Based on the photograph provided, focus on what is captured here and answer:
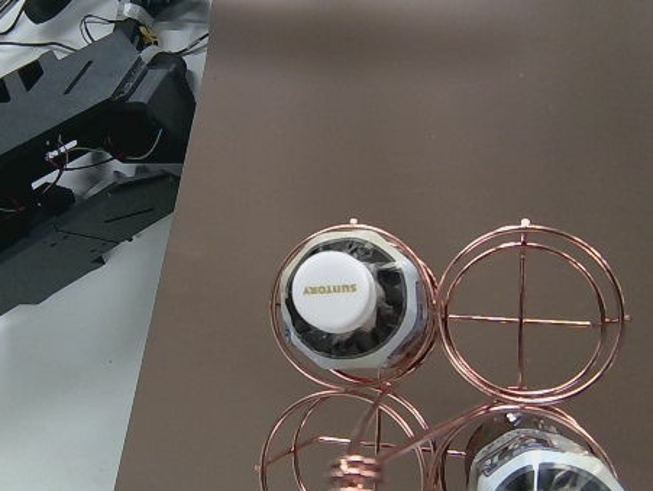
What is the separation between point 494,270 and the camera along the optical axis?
0.562 meters

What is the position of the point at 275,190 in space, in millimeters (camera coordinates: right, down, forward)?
(-46, -49, 605)

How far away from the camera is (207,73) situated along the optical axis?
62.9cm

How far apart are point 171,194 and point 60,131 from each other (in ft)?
0.388

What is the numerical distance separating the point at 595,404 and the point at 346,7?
1.294ft

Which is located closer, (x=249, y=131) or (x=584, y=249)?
(x=584, y=249)

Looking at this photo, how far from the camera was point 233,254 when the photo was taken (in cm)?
60.6

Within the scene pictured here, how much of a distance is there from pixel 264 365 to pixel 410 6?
34.0 cm

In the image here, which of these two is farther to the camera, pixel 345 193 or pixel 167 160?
pixel 167 160

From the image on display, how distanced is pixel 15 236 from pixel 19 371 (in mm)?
173

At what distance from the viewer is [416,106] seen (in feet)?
1.928

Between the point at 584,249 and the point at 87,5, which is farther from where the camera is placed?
the point at 87,5

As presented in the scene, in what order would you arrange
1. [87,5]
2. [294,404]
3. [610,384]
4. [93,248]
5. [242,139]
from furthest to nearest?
[87,5] > [93,248] > [242,139] > [294,404] > [610,384]

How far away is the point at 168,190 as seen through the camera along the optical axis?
0.637m

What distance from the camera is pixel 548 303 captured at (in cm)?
55.1

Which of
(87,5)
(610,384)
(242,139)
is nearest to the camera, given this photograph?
(610,384)

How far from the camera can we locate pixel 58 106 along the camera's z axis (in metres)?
0.606

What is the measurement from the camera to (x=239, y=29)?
0.626m

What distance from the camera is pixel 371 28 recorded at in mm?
603

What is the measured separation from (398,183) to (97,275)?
14.42 inches

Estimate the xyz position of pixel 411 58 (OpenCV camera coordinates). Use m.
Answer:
(0.074, -0.162, 0.593)

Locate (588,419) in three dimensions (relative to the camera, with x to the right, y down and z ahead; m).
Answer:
(0.204, 0.136, 0.536)

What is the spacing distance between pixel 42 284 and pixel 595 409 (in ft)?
1.793
